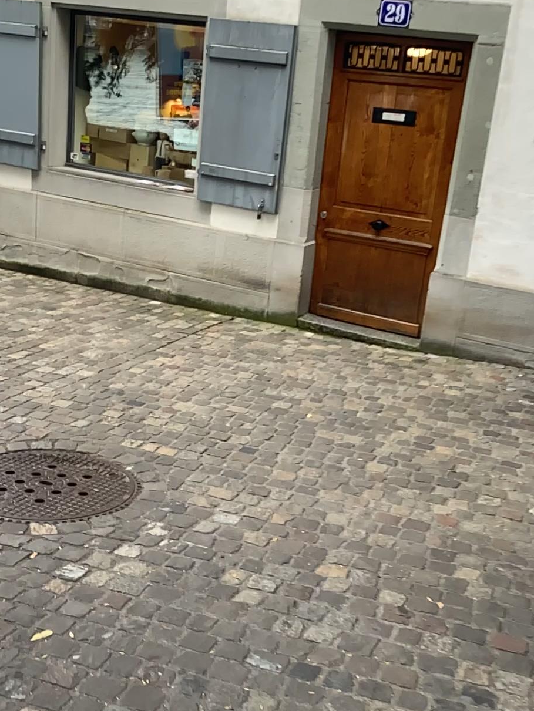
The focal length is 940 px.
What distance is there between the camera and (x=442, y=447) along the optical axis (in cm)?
444

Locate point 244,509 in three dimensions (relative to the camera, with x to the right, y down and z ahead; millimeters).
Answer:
(-87, 587, 3559)

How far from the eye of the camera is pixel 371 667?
2.55m

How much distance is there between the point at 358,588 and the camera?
300 cm

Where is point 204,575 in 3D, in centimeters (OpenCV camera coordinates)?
(-20, 71, 301)

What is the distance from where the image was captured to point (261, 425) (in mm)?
4505

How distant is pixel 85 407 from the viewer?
451 cm

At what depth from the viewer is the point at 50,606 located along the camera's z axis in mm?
2714

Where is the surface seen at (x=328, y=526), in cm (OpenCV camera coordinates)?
(22, 64, 346)

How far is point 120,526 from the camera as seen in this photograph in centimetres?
331

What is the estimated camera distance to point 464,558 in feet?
10.8

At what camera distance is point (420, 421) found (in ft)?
15.7
